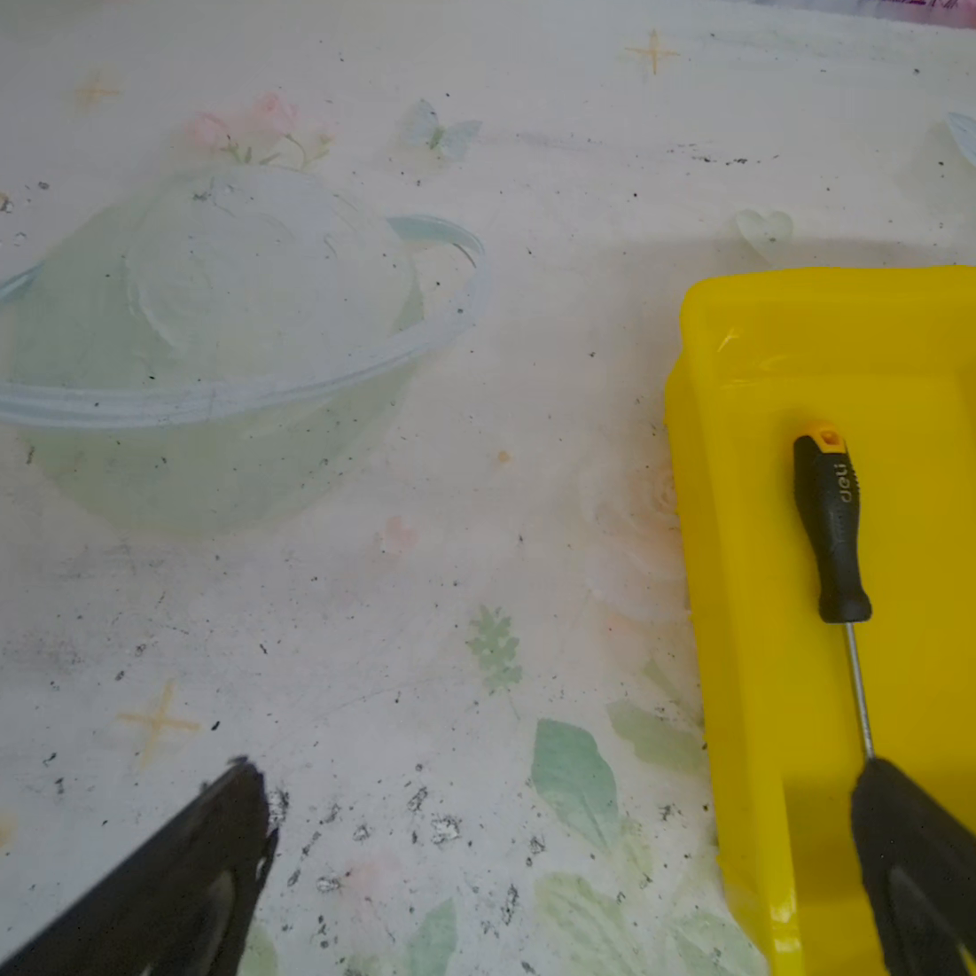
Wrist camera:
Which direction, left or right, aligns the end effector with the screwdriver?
right
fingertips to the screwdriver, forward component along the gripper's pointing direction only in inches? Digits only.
6.4
